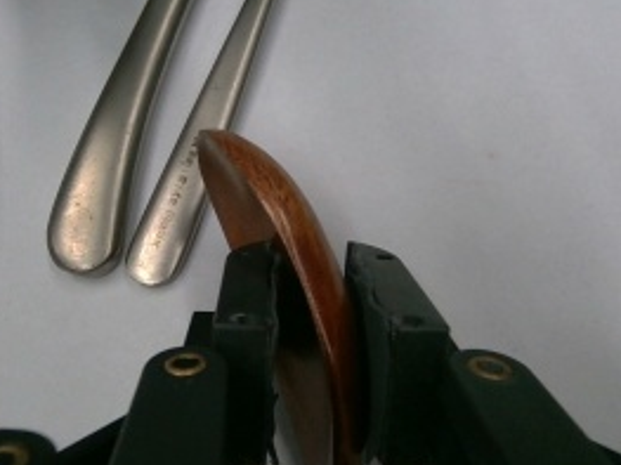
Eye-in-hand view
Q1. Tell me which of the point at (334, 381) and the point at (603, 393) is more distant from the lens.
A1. The point at (603, 393).

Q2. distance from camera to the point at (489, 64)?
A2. 14.1 centimetres.

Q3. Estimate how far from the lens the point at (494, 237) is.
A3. 12.2 centimetres.

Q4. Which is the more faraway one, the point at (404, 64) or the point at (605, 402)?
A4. The point at (404, 64).

